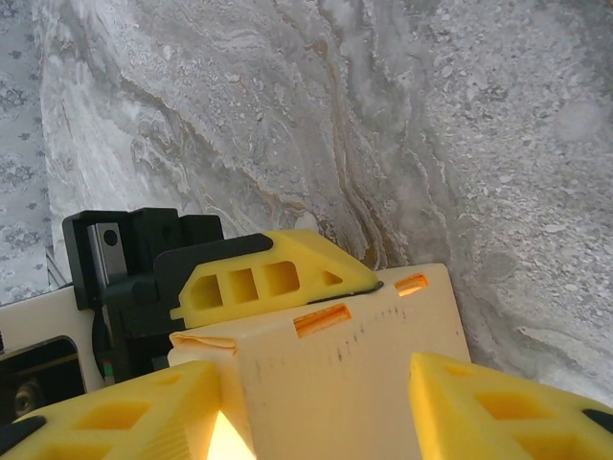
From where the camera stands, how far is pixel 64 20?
40.6 cm

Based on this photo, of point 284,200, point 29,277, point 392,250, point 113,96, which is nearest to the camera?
point 392,250

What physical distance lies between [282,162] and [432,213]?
0.301ft

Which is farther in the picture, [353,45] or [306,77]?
[306,77]

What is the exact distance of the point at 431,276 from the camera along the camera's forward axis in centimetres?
14.3

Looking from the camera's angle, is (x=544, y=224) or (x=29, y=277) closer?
(x=544, y=224)

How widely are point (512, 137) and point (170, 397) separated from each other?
0.13m

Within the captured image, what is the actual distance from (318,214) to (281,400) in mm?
121

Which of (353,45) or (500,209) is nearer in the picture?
(500,209)

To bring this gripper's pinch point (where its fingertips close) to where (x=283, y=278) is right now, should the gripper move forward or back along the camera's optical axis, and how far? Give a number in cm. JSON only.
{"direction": "forward", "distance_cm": 3.0}

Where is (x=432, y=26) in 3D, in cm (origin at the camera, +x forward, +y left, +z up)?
(14.1, -4.7, 7.8)

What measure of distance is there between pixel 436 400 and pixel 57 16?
1.758 ft

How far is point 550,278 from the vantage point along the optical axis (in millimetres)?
128

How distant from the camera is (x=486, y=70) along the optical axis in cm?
13.1

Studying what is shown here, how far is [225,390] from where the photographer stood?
86 millimetres

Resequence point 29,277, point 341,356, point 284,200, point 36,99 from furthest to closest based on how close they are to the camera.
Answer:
point 29,277 → point 36,99 → point 284,200 → point 341,356

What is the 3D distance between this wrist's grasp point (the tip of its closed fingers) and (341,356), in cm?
1.2

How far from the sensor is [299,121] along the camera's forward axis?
196mm

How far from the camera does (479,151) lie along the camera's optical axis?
137 mm

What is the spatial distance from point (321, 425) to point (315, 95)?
0.485 feet

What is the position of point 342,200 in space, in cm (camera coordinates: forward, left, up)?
(18.5, -1.7, 1.5)

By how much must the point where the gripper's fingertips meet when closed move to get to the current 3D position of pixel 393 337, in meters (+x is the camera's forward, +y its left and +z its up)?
(0.026, -0.026, 0.001)

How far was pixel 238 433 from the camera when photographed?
0.276ft

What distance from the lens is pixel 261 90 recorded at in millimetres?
212

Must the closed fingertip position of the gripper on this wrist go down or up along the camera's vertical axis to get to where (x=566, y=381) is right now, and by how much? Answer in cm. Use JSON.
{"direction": "down", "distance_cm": 1.8}

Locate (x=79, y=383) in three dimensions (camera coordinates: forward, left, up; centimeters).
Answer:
(13.5, 8.3, -5.6)

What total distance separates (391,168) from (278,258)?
0.07 meters
